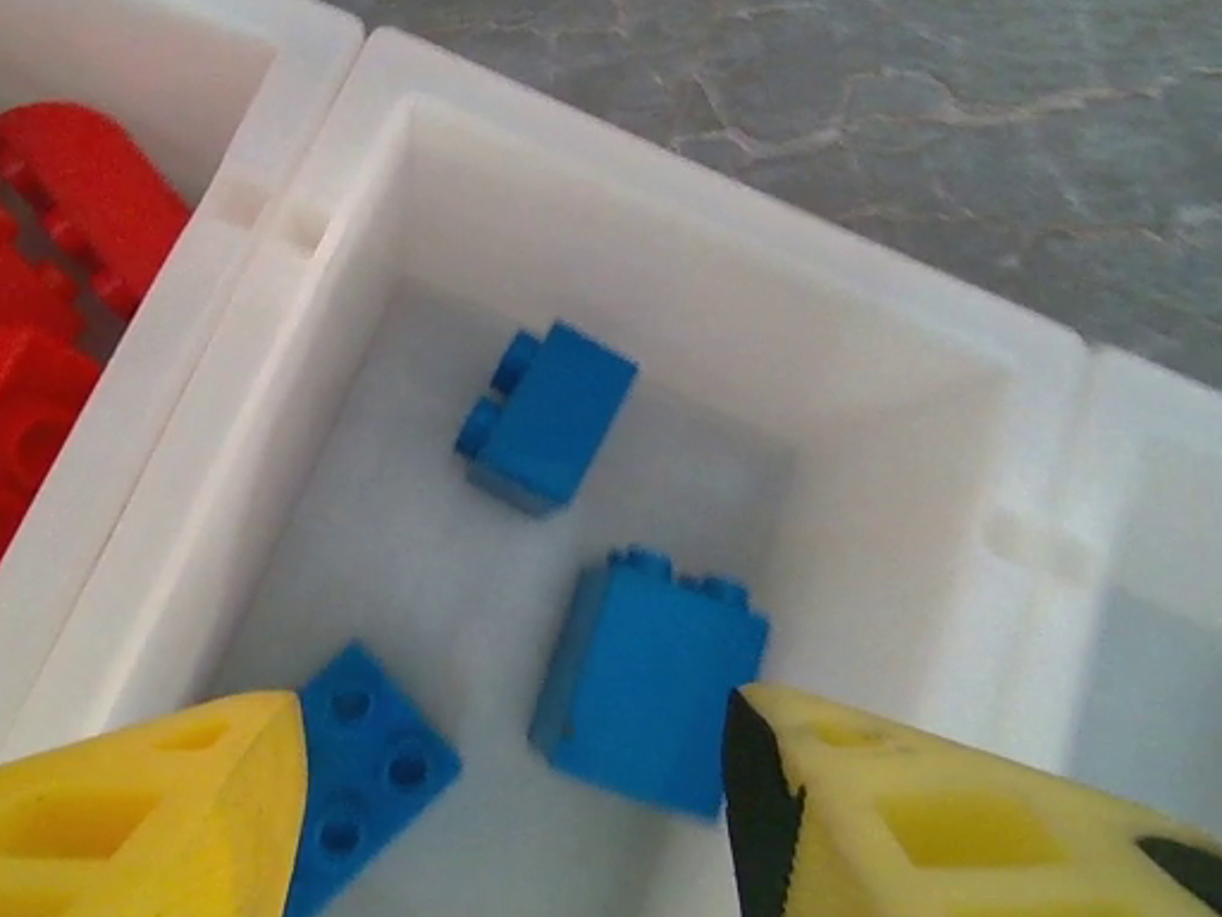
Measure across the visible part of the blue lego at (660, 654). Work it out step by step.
True span ≈ 3.9 cm
Endpoints: (617, 791), (685, 579)
Span in the image = √((685 − 617)² + (791 − 579)²) = 223 px
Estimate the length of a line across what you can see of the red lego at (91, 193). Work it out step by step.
True span ≈ 2.2 cm
Endpoints: (49, 228), (141, 152)
Span in the image = √((141 − 49)² + (228 − 152)²) = 119 px
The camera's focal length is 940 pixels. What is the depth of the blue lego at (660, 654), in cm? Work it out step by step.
Depth = focal length × true span / span in the image = 940 × 3.9 / 223 = 16.4 cm
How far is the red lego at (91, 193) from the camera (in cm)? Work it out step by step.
Depth = focal length × true span / span in the image = 940 × 2.2 / 119 = 17.4 cm
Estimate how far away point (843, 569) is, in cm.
16.4
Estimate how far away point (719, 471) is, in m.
0.209
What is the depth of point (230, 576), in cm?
15.7
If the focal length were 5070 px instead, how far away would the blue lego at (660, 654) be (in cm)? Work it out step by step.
Depth = focal length × true span / span in the image = 5070 × 3.9 / 223 = 88.7 cm
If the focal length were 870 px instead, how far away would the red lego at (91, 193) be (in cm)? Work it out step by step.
Depth = focal length × true span / span in the image = 870 × 2.2 / 119 = 16.1 cm
